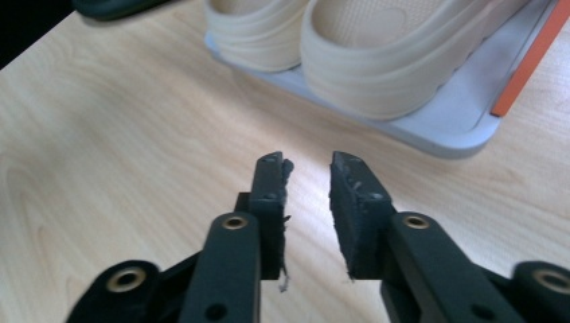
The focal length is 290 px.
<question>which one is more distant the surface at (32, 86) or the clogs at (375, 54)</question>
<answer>surface at (32, 86)</answer>
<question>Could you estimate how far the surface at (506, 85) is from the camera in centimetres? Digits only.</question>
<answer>17.0</answer>
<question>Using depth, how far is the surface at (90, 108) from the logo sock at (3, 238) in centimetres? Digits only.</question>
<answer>no logo sock in this image</answer>
